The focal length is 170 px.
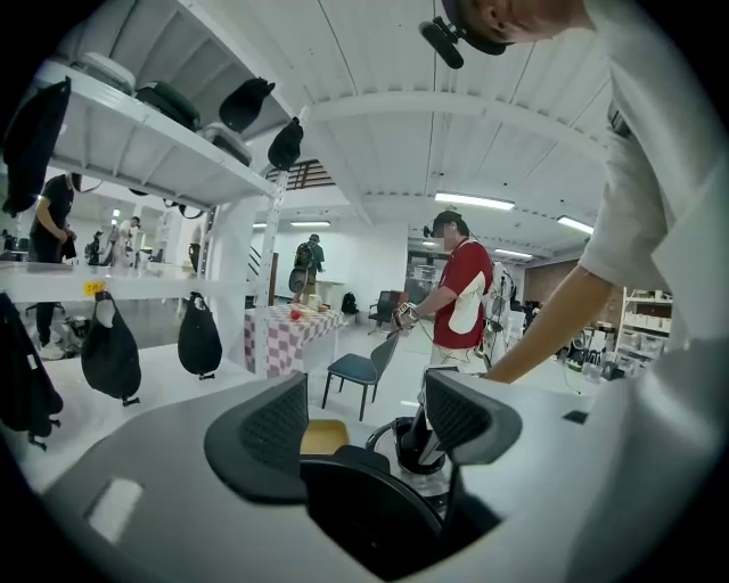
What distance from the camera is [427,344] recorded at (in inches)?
131.68

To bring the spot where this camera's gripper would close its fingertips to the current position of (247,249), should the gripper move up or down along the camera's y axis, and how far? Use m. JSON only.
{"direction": "up", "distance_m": 0.308}

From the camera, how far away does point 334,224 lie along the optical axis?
456.4 centimetres

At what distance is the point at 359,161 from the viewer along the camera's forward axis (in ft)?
7.466

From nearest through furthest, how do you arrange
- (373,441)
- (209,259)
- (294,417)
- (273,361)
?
(294,417) → (373,441) → (209,259) → (273,361)

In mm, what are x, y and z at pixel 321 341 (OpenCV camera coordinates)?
(-385, 450, 1415)

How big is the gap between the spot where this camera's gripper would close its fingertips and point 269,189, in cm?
80.7

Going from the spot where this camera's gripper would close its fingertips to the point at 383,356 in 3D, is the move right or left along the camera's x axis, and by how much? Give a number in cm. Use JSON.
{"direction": "right", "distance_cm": 10.0}

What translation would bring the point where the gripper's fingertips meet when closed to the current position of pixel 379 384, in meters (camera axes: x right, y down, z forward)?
(0.143, 1.058, 1.734)

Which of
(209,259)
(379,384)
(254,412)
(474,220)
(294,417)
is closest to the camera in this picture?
(254,412)

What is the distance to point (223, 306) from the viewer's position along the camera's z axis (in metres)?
0.871

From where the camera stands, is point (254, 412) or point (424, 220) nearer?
point (254, 412)

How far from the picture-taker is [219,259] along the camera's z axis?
82.6cm

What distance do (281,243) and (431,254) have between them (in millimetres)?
4398

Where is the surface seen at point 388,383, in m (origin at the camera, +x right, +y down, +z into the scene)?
(0.261, 1.116, 1.872)

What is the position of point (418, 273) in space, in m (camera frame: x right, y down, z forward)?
(1.464, -0.418, 4.750)

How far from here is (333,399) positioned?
1477 mm

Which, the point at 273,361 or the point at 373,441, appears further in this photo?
the point at 273,361

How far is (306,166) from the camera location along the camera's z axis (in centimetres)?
375.9

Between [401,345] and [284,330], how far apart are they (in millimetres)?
2629

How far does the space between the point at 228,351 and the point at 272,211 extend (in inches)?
36.87

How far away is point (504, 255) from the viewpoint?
4.336m

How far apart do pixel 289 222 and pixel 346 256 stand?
7.045ft

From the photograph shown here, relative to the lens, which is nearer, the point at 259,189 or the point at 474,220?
the point at 259,189

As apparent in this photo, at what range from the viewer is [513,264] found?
14.295 feet

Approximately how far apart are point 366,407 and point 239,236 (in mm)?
1720

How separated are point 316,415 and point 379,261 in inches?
159.77
